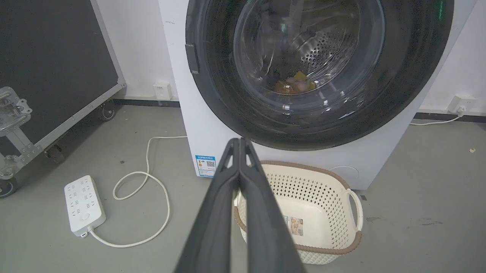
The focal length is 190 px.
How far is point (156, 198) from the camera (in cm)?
66.5
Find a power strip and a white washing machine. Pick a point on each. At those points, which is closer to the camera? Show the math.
Power strip: pixel (86, 215), depth ≈ 58.5 cm
White washing machine: pixel (306, 73), depth ≈ 45.8 cm
Depths: 45.8 < 58.5
Answer: white washing machine
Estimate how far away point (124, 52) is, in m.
1.024
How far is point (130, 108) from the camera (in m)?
1.210
